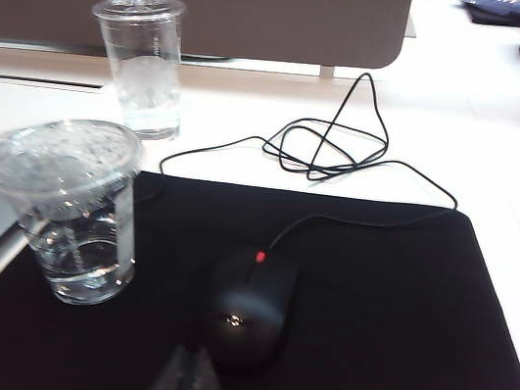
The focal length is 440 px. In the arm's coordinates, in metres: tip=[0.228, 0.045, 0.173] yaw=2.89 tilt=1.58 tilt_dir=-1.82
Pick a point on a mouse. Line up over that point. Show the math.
Mouse: pixel (249, 303)
Spot straight below the gripper: below the picture
Error right in the picture ~ 0.017 m
Error up in the picture ~ 0.138 m
Picture right, in the arm's axes = (cos(yaw), sin(yaw)) = (cos(2.89), sin(2.89)) = (-0.969, 0.249)
Picture up, in the arm's axes = (-sin(yaw), cos(yaw)) = (-0.249, -0.969)
Move = error right * picture right + error up * picture up = 0.017 * (-0.969, 0.249) + 0.138 * (-0.249, -0.969) = (-0.051, -0.129) m
Goal = tip + move = (0.228, 0.045) + (-0.051, -0.129) = (0.177, -0.084) m
Distance to move = sqrt((-0.051)**2 + (-0.129)**2) = 0.139 m
Lined up before moving (within 0.02 m)? 0.139 >= 0.02, so no
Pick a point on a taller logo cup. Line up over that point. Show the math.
Taller logo cup: pixel (142, 58)
Spot straight below the gripper: below the picture
Error right in the picture ~ -0.094 m
Error up in the picture ~ 0.393 m
Picture right, in the arm's axes = (cos(yaw), sin(yaw)) = (cos(2.89), sin(2.89)) = (-0.969, 0.249)
Picture up, in the arm's axes = (-sin(yaw), cos(yaw)) = (-0.249, -0.969)
Move = error right * picture right + error up * picture up = -0.094 * (-0.969, 0.249) + 0.393 * (-0.249, -0.969) = (-0.007, -0.404) m
Goal = tip + move = (0.228, 0.045) + (-0.007, -0.404) = (0.221, -0.359) m
Distance to move = sqrt((-0.007)**2 + (-0.404)**2) = 0.404 m
Lined up before moving (within 0.02 m)? 0.404 >= 0.02, so no
